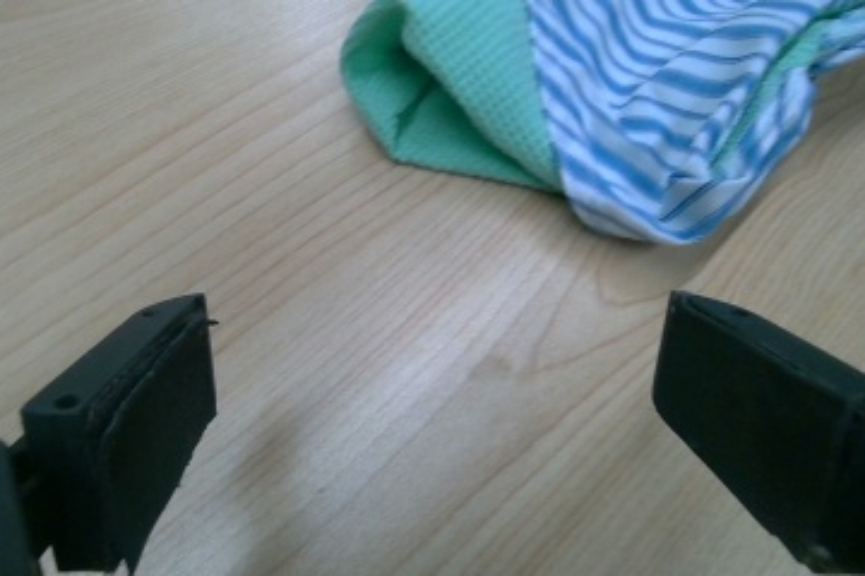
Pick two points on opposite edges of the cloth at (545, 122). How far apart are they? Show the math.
True span ~ 12.1 cm
Endpoints: (366, 122), (808, 122)
Span in pixels = 808 - 366 = 442 px
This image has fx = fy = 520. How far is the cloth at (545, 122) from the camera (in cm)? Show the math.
Distance from the camera = focal length * true span / span in pixels = 520 * 12.1 / 442 = 14.2 cm
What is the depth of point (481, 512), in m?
0.114
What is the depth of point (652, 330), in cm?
13.4
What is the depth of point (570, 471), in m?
0.118
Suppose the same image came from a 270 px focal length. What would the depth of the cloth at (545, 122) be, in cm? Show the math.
Distance from the camera = focal length * true span / span in pixels = 270 * 12.1 / 442 = 7.4 cm
